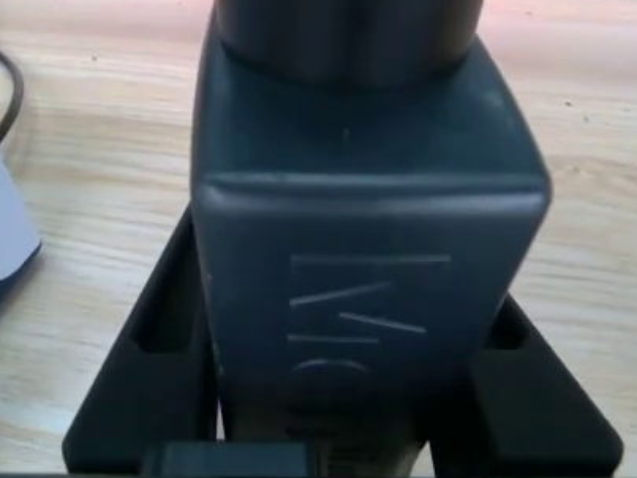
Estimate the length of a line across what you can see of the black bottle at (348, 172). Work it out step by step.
Physical size ≈ 3.7 cm
Edges: (192, 172), (546, 172)
Size in pixels = 546 − 192 = 354 px
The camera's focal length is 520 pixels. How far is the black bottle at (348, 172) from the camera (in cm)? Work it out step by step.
Distance = focal length × physical size / size in pixels = 520 × 3.7 / 354 = 5.4 cm
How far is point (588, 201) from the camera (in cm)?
20.9
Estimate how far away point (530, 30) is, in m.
0.317
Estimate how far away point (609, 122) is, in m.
0.248
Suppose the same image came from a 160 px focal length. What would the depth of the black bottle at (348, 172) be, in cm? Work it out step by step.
Distance = focal length × physical size / size in pixels = 160 × 3.7 / 354 = 1.7 cm
